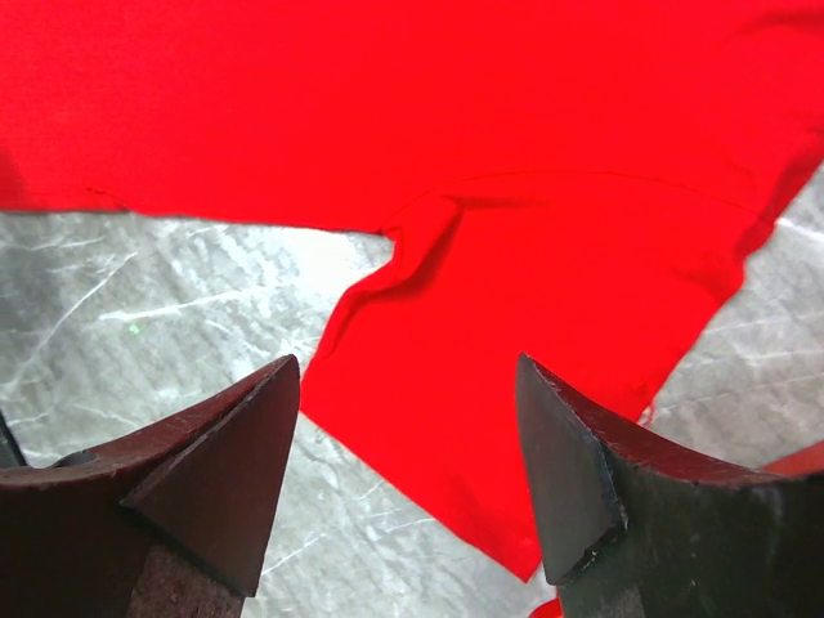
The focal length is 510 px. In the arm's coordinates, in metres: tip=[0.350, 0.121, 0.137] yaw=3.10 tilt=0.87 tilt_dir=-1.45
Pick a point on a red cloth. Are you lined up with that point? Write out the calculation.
Red cloth: at (576, 166)
Going straight down, the gripper lands at: (460, 335)
Error right in the picture ≈ 0.059 m
Error up in the picture ≈ 0.086 m
Picture right, in the arm's axes = (cos(yaw), sin(yaw)) = (cos(3.10), sin(3.10)) = (-0.999, 0.042)
Picture up, in the arm's axes = (-sin(yaw), cos(yaw)) = (-0.042, -0.999)
Move = error right × picture right + error up × picture up = 0.059 × (-0.999, 0.042) + 0.086 × (-0.042, -0.999) = (-0.063, -0.083) m
Target = tip + move = (0.350, 0.121) + (-0.063, -0.083) = (0.287, 0.038) m
Length of the move = √((-0.063)² + (-0.083)²) = 0.104 m
Lined up (within 0.02 m)? 0.104 ≥ 0.02, so no
